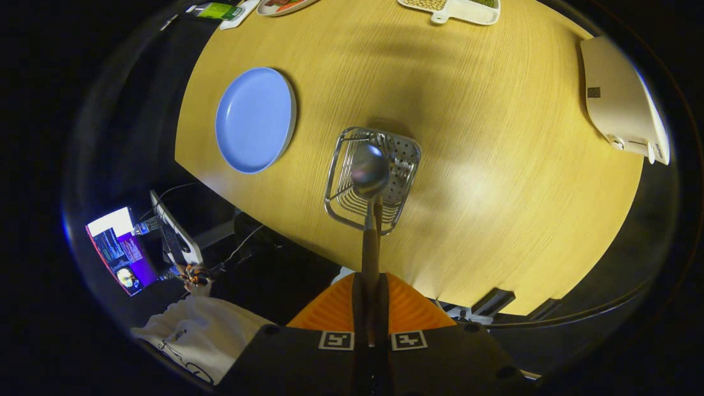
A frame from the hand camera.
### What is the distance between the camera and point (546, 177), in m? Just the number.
0.199

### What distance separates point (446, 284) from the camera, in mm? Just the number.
305

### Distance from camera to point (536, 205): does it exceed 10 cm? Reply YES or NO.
YES

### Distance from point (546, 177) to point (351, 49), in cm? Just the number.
35.8

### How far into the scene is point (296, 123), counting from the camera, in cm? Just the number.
30.9

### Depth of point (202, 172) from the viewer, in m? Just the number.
0.448

